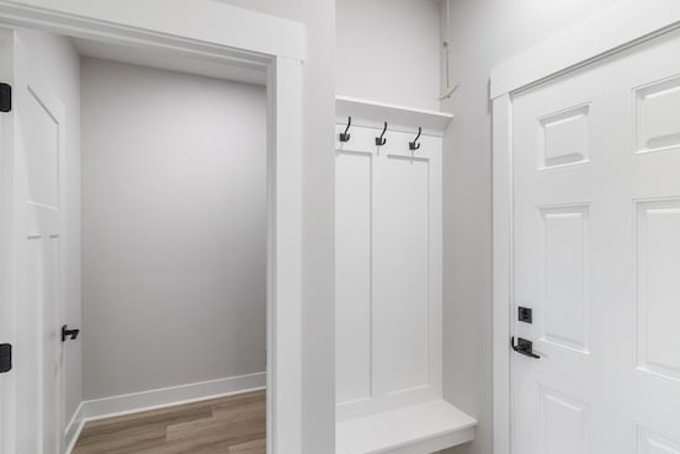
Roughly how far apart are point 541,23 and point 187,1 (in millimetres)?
1382

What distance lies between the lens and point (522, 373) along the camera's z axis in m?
1.63

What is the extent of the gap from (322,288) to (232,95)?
243 centimetres

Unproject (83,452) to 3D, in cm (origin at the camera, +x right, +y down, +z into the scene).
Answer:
(-160, 141, 241)

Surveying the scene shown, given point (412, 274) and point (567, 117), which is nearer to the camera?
point (567, 117)

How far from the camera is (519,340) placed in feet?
5.41

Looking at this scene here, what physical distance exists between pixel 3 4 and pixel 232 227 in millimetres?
2259

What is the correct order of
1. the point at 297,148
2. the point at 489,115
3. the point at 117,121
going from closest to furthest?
the point at 297,148
the point at 489,115
the point at 117,121

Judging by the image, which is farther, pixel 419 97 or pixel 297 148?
pixel 419 97

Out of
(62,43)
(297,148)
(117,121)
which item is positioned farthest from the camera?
(117,121)

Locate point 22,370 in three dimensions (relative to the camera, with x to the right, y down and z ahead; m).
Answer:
(-0.95, 0.44, 1.17)

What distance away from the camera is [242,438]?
2.57 metres

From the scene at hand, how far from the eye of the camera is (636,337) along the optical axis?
124cm

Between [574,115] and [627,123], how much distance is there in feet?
0.71

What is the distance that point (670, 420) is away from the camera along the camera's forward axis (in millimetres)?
1141

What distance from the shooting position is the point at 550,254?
153 centimetres

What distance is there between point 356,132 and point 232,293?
192 centimetres

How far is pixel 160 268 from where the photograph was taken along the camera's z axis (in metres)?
2.99

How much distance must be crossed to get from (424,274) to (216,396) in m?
2.15

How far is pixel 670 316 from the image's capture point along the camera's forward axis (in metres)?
1.15

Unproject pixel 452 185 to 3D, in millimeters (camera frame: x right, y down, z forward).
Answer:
(625, -230, 2057)

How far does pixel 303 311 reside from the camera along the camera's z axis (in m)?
1.33

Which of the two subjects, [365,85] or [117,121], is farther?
[117,121]
